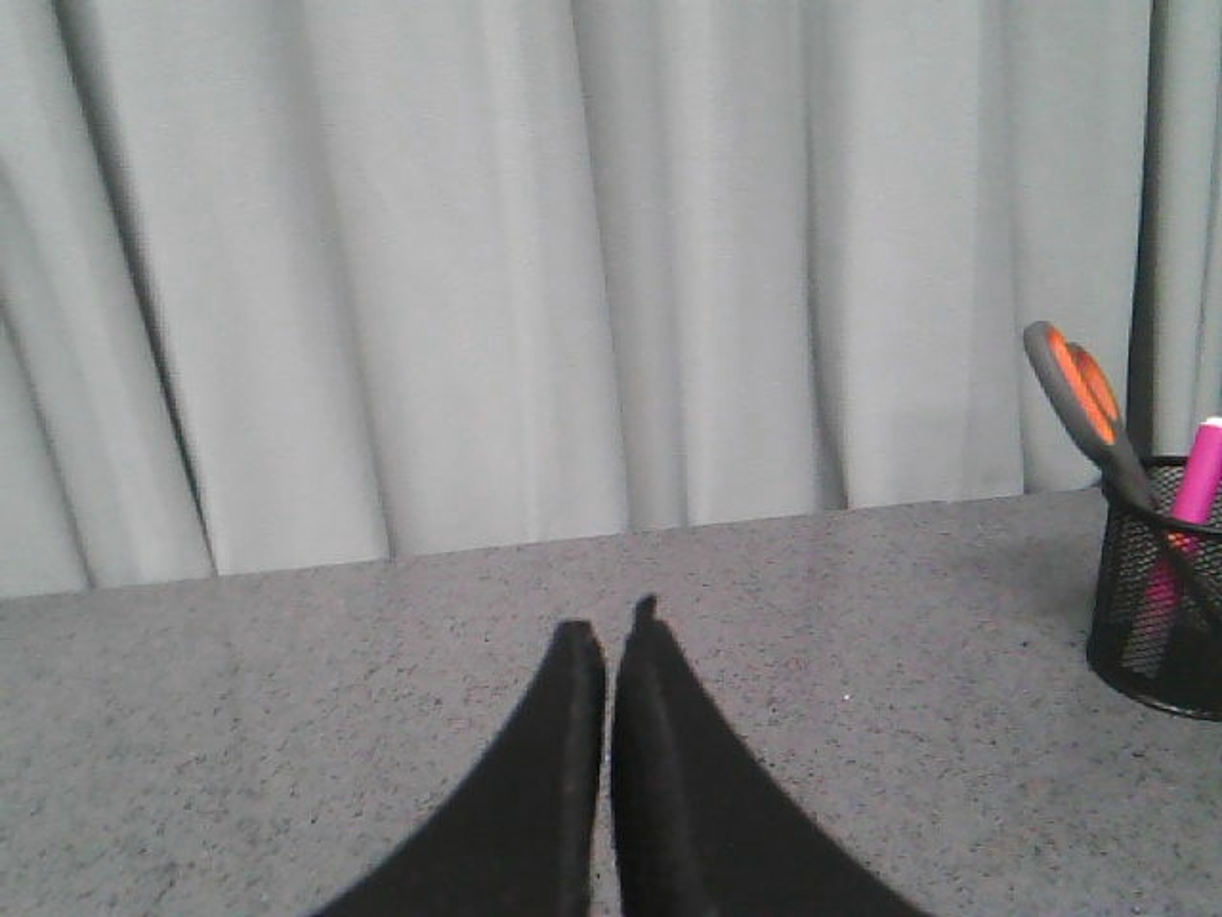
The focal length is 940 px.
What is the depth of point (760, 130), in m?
0.57
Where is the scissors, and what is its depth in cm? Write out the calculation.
Location: (1075, 383)
Endpoints: (1040, 321), (1143, 506)
Apparent size = sqrt((1143 - 1040)**2 + (506 - 321)**2) = 212 px
Actual size ~ 9.6 cm
Distance from the camera = focal length * actual size / apparent size = 940 * 9.6 / 212 = 42.6 cm
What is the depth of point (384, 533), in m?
0.62
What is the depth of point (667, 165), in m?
0.58
